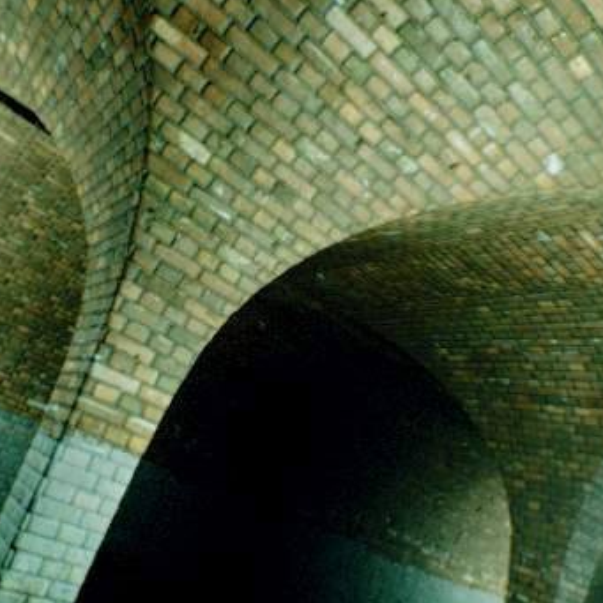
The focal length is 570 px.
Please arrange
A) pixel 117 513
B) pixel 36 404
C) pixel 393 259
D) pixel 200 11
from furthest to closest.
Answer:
pixel 117 513 > pixel 36 404 > pixel 393 259 > pixel 200 11

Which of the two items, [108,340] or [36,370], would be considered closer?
[108,340]

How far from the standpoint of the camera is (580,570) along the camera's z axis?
18.8ft

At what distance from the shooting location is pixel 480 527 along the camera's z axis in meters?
12.6

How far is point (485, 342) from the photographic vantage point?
236 inches

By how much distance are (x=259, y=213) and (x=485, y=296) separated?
9.85 ft

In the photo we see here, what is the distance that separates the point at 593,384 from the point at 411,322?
1879 millimetres

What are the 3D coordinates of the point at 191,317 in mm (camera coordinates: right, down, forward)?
(-650, 99, 3256)

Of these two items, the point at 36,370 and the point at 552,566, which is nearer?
the point at 552,566

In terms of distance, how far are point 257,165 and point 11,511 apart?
7.59 feet

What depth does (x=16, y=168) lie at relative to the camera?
20.0ft

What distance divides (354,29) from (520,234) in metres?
2.27

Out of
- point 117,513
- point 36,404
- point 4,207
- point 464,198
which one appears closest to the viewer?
point 464,198

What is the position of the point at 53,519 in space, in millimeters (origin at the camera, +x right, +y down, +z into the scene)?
(-1287, 1130, 2784)

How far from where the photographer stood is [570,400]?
5.61 m

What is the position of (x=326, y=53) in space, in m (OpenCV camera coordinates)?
(0.11, -1.22, 2.89)

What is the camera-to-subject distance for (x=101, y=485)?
2944mm

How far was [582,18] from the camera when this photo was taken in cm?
275

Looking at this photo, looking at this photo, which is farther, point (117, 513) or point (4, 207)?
point (117, 513)

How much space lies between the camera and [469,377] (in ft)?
20.9

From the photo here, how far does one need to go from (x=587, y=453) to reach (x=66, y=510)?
15.8 feet

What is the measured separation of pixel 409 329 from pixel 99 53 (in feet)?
14.8

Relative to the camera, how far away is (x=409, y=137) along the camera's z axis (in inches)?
128
